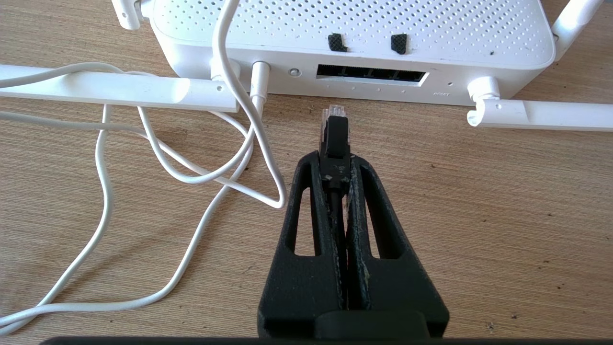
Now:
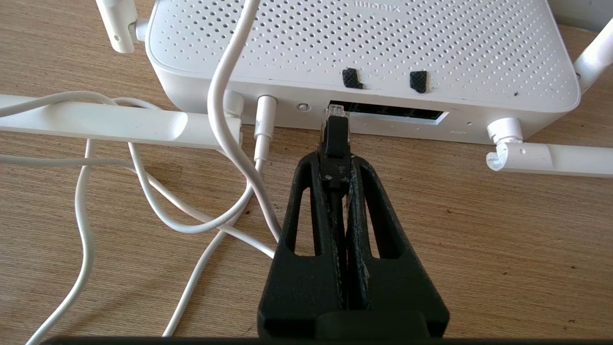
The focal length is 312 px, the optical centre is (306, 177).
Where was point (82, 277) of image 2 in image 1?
[103, 224]
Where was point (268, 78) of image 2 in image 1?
[261, 44]
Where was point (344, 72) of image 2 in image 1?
[329, 37]
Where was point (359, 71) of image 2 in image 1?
[343, 35]
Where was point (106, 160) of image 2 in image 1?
[119, 126]
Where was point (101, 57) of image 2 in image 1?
[111, 35]
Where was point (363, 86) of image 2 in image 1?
[347, 49]
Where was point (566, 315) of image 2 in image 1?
[540, 256]
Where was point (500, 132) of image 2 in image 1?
[478, 90]
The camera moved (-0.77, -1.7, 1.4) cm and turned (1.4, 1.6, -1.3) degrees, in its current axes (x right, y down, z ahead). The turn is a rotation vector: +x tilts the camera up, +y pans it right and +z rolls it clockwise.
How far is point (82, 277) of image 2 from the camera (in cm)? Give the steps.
Match in image 1: (103, 224)
Lens distortion: small
Without the rotation = (103, 224) rotated by (-1.4, -1.6, 1.3) degrees = (88, 228)
Shift in y = 228 - 277 = -49 px
Pixels from centre = 228 - 177 = 51 px
Depth = (focal length * move down - pixels from centre * move ahead) / shift = (312 * (-1.7) - 51 * 1.4) / (-49) = (-530.4 - 71.4) / (-49) = -601.8 / (-49) = 12.3 cm
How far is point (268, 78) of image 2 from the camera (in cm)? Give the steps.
Match in image 1: (261, 44)
Lens distortion: small
Without the rotation = (261, 44) rotated by (-1.4, -1.6, 1.3) degrees = (256, 51)
Shift in y = 51 - 78 = -27 px
Pixels from centre = 51 - 177 = -126 px
Depth = (focal length * move down - pixels from centre * move ahead) / shift = (312 * (-1.7) - (-126) * 1.4) / (-27) = (-530.4 - (-176.4)) / (-27) = -354 / (-27) = 13.1 cm
